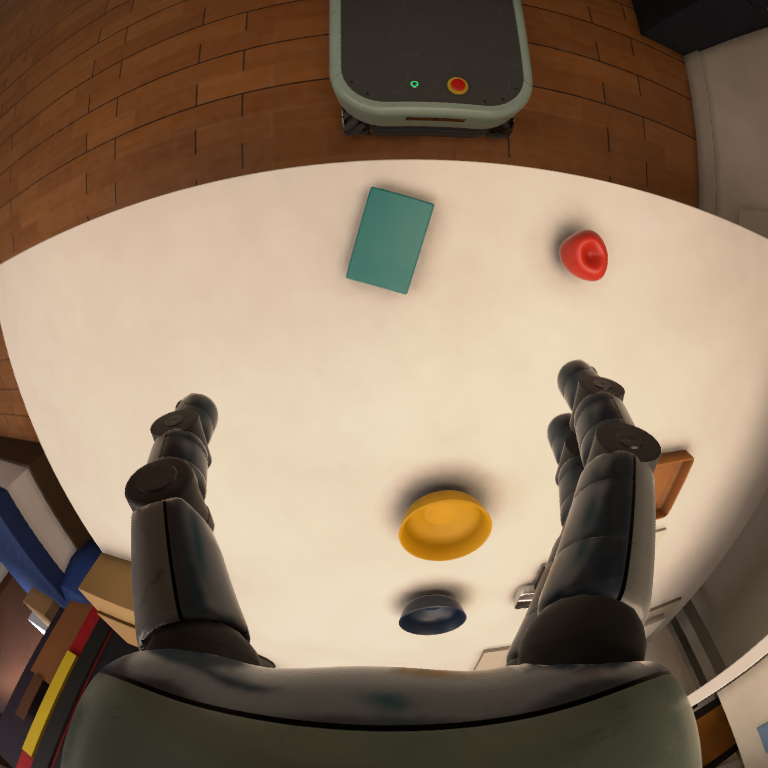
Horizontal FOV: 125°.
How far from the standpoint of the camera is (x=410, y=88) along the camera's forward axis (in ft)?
1.923

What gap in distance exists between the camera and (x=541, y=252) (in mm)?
315

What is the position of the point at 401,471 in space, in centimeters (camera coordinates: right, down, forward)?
(2.2, 10.9, 42.7)

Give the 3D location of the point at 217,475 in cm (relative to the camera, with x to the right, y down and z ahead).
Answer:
(-23.2, 12.8, 44.0)

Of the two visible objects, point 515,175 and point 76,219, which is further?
point 76,219

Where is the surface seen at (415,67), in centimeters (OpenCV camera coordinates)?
(7.1, -71.3, 56.1)

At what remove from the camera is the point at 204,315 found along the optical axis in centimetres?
34.8

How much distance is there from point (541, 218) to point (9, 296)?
776 millimetres

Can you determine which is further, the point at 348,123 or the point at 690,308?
the point at 348,123

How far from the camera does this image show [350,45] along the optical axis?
53.6 cm

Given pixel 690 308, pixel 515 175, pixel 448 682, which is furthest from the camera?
pixel 690 308

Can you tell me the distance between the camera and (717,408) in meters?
0.385

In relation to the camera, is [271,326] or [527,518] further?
[527,518]

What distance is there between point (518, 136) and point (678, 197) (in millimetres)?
681

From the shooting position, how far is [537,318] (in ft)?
1.128

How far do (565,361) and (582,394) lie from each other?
0.304m

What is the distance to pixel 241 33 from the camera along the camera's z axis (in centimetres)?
66.4

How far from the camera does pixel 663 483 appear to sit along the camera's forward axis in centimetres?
43.8

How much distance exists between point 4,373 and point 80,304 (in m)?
2.008

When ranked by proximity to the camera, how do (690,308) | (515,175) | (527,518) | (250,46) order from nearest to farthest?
(515,175) → (690,308) → (527,518) → (250,46)

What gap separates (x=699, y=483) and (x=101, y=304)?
1.001 metres

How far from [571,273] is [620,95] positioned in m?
1.151

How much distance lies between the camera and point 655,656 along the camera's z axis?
92.1 cm
